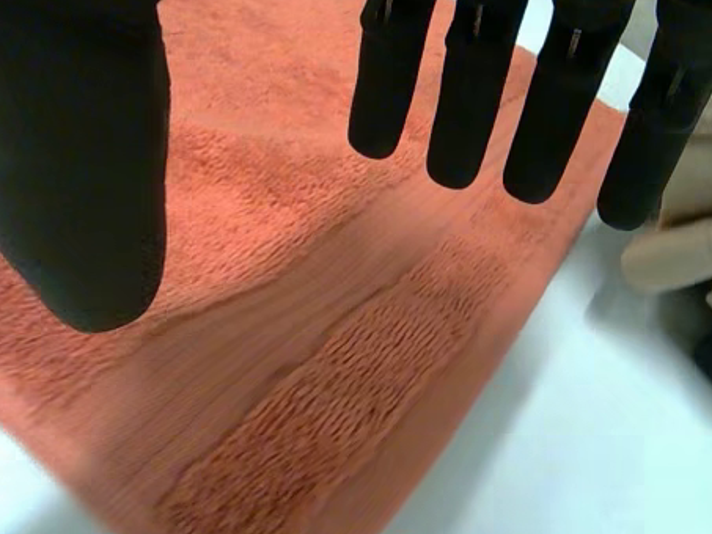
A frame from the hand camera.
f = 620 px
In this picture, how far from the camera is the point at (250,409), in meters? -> ~0.158 m
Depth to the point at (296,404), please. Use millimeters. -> ~164 mm
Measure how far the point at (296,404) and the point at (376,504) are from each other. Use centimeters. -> ~3.3 cm
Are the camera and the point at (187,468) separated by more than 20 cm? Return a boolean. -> false
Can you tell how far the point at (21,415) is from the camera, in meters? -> ~0.141 m
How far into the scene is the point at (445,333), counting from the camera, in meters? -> ~0.202 m
